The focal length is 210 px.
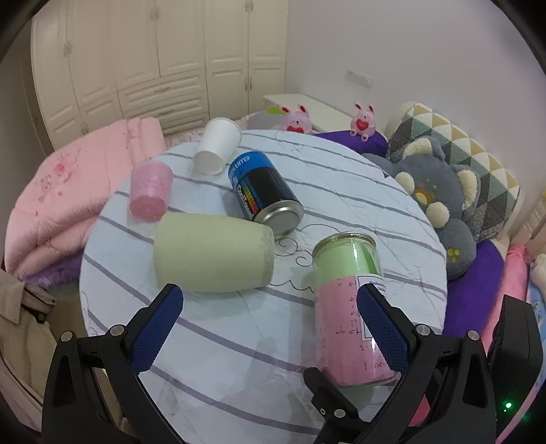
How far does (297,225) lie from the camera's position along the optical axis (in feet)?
0.805

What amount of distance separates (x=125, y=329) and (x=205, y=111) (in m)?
2.005

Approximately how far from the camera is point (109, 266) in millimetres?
210

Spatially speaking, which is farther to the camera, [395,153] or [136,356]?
[395,153]

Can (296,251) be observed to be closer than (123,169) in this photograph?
Yes

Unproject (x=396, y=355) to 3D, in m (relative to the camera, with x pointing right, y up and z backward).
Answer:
(0.052, -0.053, -0.061)

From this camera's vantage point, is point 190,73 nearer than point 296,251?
No

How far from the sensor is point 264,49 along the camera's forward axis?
142.8cm

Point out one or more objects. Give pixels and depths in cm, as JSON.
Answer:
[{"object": "table", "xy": [358, 191], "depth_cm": 32.1}, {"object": "grey plush", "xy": [442, 198], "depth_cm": 54.9}, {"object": "pale green cup", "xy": [212, 252], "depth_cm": 16.6}, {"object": "white cup", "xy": [218, 145], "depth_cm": 30.8}, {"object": "pink cup", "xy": [148, 191], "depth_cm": 23.6}]

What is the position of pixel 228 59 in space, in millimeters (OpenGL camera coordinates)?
(-350, 1446, -1389)

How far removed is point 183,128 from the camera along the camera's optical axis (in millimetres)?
1676

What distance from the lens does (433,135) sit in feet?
2.062

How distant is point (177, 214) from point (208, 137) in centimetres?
18.6

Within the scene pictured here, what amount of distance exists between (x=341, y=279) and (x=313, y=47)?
1.845m

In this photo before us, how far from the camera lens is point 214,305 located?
194 mm

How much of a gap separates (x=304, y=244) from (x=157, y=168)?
223 millimetres

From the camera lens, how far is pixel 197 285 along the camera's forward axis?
173 mm

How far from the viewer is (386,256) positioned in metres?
0.237
